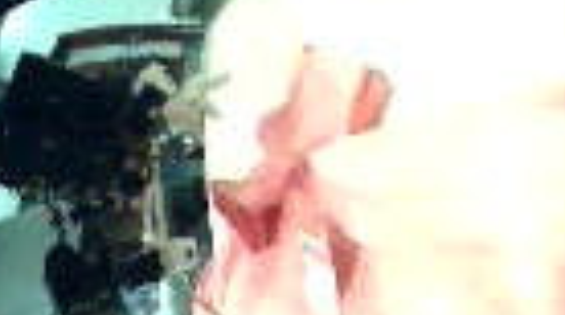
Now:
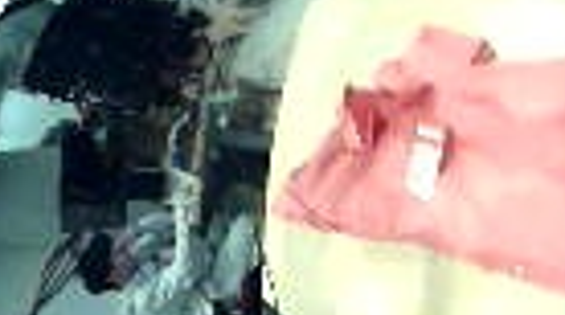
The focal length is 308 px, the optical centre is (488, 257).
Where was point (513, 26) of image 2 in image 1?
[412, 32]
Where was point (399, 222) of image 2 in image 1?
out of view
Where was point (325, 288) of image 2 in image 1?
out of view
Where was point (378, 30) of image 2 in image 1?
[265, 58]
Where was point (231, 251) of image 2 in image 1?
hidden
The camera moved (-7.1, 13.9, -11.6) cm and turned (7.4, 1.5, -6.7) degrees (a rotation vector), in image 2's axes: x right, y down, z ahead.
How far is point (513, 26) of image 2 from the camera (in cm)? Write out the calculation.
Same point in image 1: (412, 32)
Lens distortion: too large to triangulate
Depth ~ 31.5 cm
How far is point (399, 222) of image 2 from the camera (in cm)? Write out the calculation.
Same point in image 1: out of view, so can't triangulate
Depth ~ 35.9 cm
